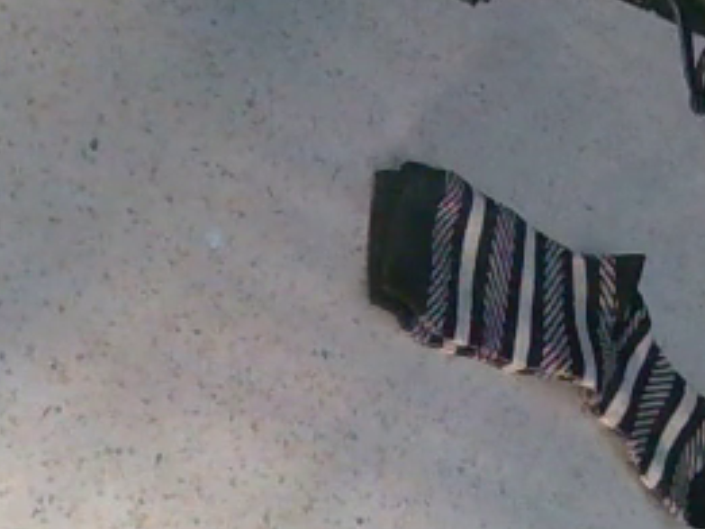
Does the gap between the lens and the black striped sock at (549, 333) exceed 30cm? (Y/N) -> Y
Find the distance between the point at (338, 435) and the camera. -> 46.8cm
Depth estimate for the point at (484, 109), please. -> 59.6cm
nearer the camera? the point at (457, 497) or the point at (136, 95) -> the point at (136, 95)
Guess how far the point at (595, 125) is from the lens. -> 67.0cm
What is the depth value of the point at (403, 430)? -> 49.6cm
From this vantage point, how far off is the point at (230, 74)? -> 47.4cm
